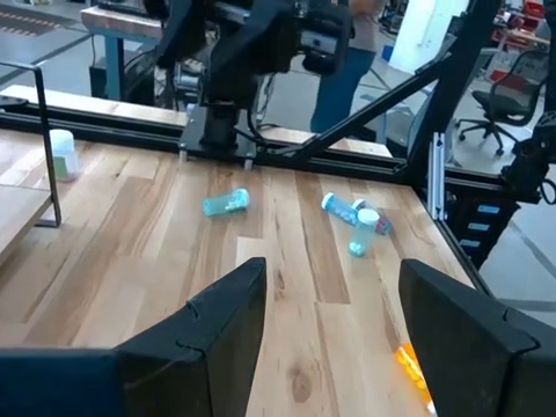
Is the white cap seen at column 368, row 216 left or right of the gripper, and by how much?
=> Right: 67 mm
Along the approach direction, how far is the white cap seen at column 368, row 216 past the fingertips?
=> 345 mm
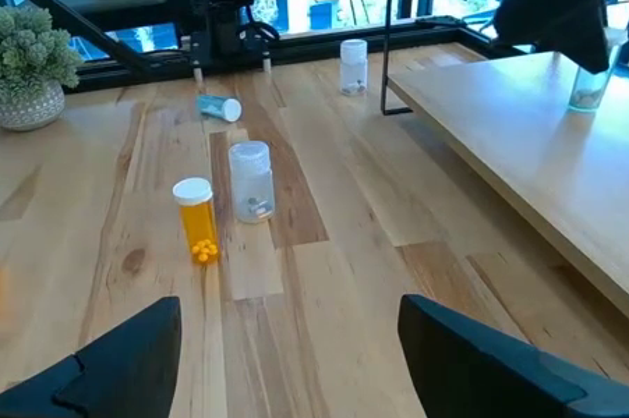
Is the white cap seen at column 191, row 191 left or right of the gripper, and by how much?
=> Left: 54 mm
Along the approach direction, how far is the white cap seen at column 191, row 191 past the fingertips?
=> 206 mm
